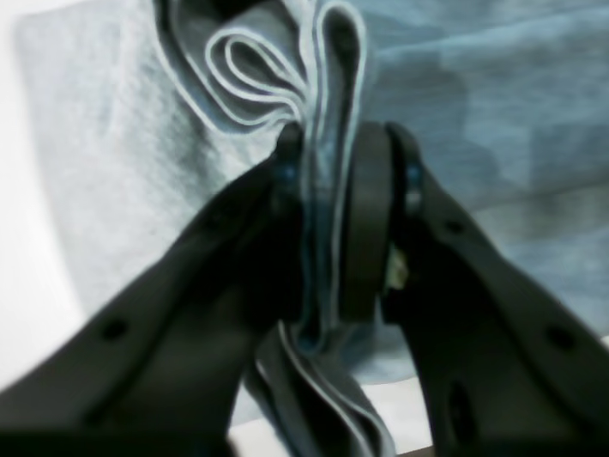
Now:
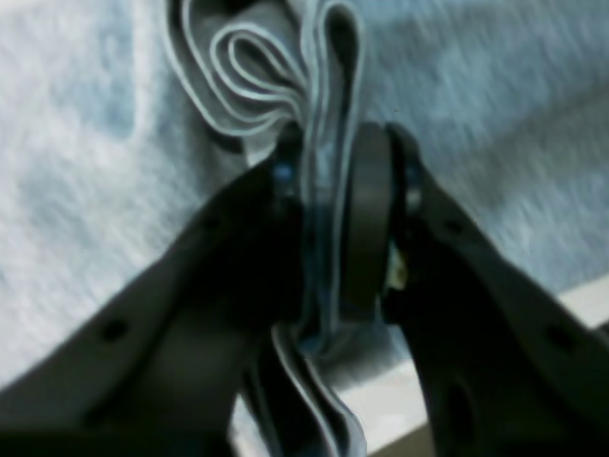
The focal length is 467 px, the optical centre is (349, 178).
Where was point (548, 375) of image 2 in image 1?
on the gripper
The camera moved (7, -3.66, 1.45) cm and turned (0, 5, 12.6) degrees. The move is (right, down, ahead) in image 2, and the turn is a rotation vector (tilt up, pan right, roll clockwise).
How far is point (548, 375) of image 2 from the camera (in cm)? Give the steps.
Same point in image 1: it moves with the camera, so can't triangulate
Estimated depth ≈ 5.7 cm
